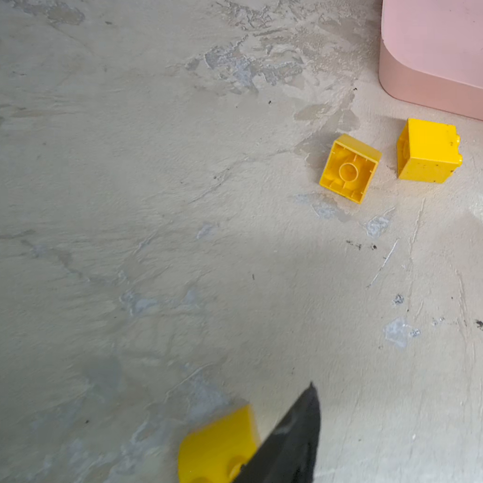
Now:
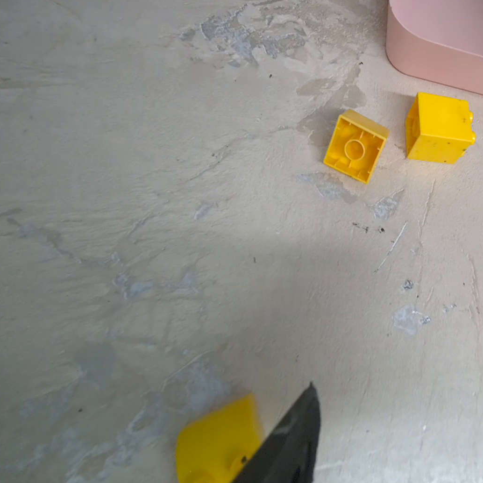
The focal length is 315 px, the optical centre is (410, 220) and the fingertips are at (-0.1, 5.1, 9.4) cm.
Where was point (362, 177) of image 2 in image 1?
[355, 197]
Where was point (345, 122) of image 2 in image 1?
[339, 147]
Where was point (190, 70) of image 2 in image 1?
[194, 98]
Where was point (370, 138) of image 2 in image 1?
[363, 161]
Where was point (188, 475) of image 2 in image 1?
out of view
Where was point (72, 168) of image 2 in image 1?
[82, 191]
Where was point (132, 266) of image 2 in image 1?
[138, 283]
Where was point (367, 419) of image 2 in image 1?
[359, 429]
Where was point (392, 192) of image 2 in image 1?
[384, 211]
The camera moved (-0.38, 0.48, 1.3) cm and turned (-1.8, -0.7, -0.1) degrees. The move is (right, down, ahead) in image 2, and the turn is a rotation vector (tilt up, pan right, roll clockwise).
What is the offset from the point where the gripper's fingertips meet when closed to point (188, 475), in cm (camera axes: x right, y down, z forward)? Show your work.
In image 1: out of view, so can't triangulate
Estimated depth ≈ 13.2 cm
Right of the camera ≈ -9.3 cm
Down from the camera ≈ 10.1 cm
Offset = (right, down, depth) - fingertips = (-9.3, 10.1, 13.2) - (-0.1, 5.1, 9.4) = (-9.2, 5.0, 3.8) cm
Between the fingers? no
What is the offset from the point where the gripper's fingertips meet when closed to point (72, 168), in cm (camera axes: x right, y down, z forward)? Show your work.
In image 1: (82, 191)
Lens distortion: small
Corrected for the turn = (82, 191) rotated by (1.8, 0.7, 0.1) degrees = (89, 181)
Shift in x = 89 - 72 = 17 px
Pixels from centre = 89 - 410 = -321 px
Depth = (focal length × move right - pixels from centre × move ahead) / shift = (315 × (-0.38) - (-321) × 1.3) / 17 = (-119.7 - (-417.3)) / 17 = 297.6 / 17 = 17.5 cm
Right of the camera ≈ -18.8 cm
Down from the camera ≈ -2.7 cm
Offset = (right, down, depth) - fingertips = (-18.8, -2.7, 17.5) - (-0.1, 5.1, 9.4) = (-18.7, -7.8, 8.1) cm
Between the fingers? no
